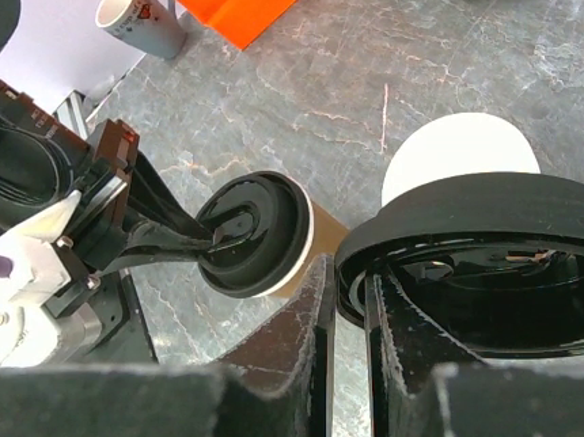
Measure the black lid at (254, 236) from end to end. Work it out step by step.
Physical size ~ 8.1 cm
Opposite edges: (249, 176), (259, 294)
Apparent size = sqrt((259 - 249)**2 + (294 - 176)**2) = 118 px
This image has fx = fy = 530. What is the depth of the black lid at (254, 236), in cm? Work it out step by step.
Distance = focal length * physical size / apparent size = 530 * 8.1 / 118 = 36.4 cm
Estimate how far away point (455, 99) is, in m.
0.435
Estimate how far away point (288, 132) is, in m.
0.520
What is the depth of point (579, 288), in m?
0.154
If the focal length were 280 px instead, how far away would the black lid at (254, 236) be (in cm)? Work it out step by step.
Distance = focal length * physical size / apparent size = 280 * 8.1 / 118 = 19.2 cm
